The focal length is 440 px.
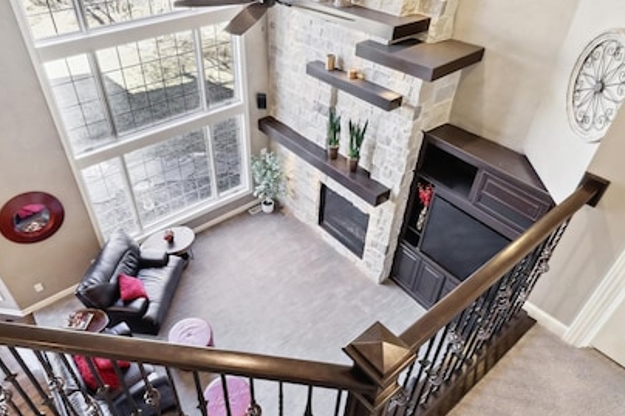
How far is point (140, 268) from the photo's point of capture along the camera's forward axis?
5.62m

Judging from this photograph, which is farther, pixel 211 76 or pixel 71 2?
pixel 211 76

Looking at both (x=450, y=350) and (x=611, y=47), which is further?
(x=611, y=47)

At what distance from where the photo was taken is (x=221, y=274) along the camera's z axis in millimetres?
5996

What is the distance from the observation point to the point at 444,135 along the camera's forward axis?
4.61 meters

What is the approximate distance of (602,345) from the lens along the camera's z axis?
8.81 feet

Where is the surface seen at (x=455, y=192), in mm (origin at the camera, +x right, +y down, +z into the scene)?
(1425, -164, 4658)

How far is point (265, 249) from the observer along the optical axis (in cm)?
641

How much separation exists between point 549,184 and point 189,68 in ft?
13.5

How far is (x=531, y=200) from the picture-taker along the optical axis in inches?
155

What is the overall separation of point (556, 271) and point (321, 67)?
131 inches

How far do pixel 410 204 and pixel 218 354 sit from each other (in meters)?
4.11

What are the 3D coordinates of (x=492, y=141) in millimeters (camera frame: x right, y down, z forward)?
(1709, -649, 4444)

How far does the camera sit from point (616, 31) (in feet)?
9.50

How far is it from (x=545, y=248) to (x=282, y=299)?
12.1 feet

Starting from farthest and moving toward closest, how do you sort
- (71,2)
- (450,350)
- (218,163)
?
(218,163) → (71,2) → (450,350)

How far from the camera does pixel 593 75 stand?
10.4 feet

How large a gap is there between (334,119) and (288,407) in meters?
3.28

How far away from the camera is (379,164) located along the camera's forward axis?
5.08 metres

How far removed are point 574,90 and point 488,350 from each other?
201 centimetres

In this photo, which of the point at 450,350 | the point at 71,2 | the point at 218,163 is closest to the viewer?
the point at 450,350

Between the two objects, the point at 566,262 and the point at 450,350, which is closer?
the point at 450,350

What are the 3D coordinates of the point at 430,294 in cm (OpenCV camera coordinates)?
(137, 102, 545)
